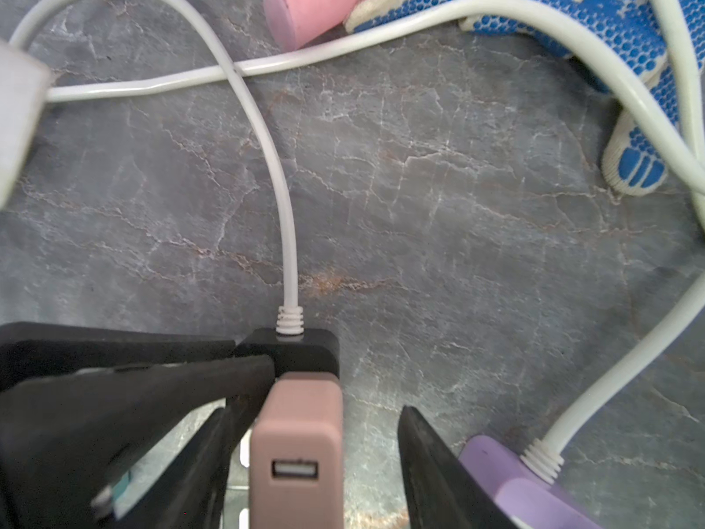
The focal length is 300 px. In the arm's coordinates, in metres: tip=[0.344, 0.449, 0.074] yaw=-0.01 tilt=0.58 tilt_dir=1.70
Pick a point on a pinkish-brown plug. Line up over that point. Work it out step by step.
Pinkish-brown plug: pixel (299, 435)
Spot straight below the gripper: (310, 424)
Error right in the image ≈ -0.001 m
Error up in the image ≈ 0.003 m
Image right, in the arm's axes = (cos(yaw), sin(yaw)) = (cos(-0.01), sin(-0.01)) = (1.000, -0.010)
Image up, in the arm's axes = (-sin(yaw), cos(yaw)) = (0.010, 1.000)
Move = error right · image right + error up · image up = -0.001 · (1.000, -0.010) + 0.003 · (0.010, 1.000) = (-0.001, 0.003) m
Target = tip + move = (0.344, 0.449) + (-0.001, 0.003) = (0.343, 0.452) m
Distance to move = √((-0.001)² + 0.003²) = 0.003 m
Lined up before moving (within 0.02 m)? 0.003 < 0.02, so yes
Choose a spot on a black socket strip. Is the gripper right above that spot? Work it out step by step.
Black socket strip: pixel (299, 353)
Spot straight below the gripper: (310, 424)
Error right in the image ≈ -0.007 m
Error up in the image ≈ 0.014 m
Image right, in the arm's axes = (cos(yaw), sin(yaw)) = (cos(-0.01), sin(-0.01)) = (1.000, -0.010)
Image up, in the arm's axes = (-sin(yaw), cos(yaw)) = (0.010, 1.000)
Move = error right · image right + error up · image up = -0.007 · (1.000, -0.010) + 0.014 · (0.010, 1.000) = (-0.007, 0.014) m
Target = tip + move = (0.344, 0.449) + (-0.007, 0.014) = (0.337, 0.463) m
Distance to move = √((-0.007)² + 0.014²) = 0.016 m
Lined up (within 0.02 m)? 0.016 < 0.02, so yes
